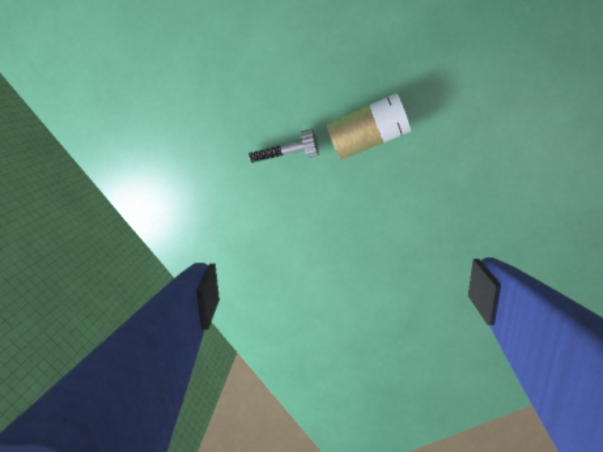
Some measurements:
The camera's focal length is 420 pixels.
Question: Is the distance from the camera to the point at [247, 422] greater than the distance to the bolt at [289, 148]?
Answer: yes

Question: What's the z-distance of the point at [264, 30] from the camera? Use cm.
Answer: around 33.7 cm

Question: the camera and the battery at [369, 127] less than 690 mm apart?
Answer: yes

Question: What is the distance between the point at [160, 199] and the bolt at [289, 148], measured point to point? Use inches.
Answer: around 5.6 in

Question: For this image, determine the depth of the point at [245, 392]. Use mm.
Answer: around 1680 mm

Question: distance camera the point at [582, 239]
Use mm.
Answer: around 370 mm

